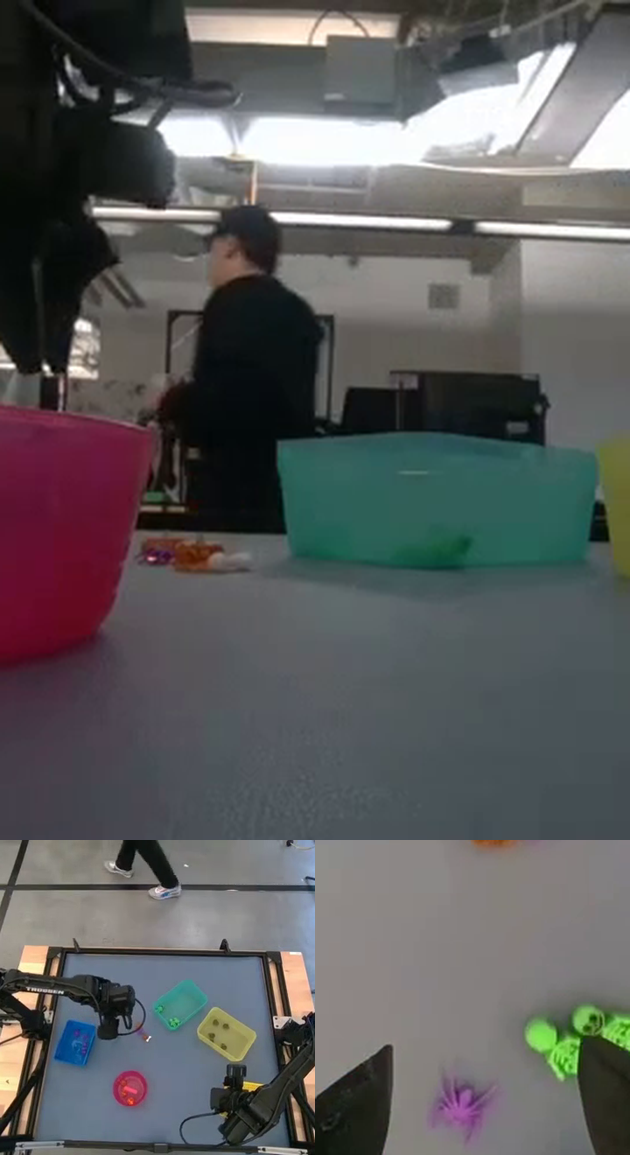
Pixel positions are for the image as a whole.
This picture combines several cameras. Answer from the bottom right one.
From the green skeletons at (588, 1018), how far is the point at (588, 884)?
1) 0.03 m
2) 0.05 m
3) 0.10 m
2
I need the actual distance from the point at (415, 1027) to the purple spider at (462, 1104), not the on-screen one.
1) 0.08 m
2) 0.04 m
2
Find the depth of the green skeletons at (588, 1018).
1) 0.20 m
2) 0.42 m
1
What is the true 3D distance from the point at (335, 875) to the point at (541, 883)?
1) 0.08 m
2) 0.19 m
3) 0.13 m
1
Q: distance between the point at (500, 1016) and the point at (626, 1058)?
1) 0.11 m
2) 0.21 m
1
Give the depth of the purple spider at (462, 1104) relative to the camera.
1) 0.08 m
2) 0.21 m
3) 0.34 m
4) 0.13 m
2
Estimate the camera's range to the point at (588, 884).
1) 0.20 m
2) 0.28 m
1
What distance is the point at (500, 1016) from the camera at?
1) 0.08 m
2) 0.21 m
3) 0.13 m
2
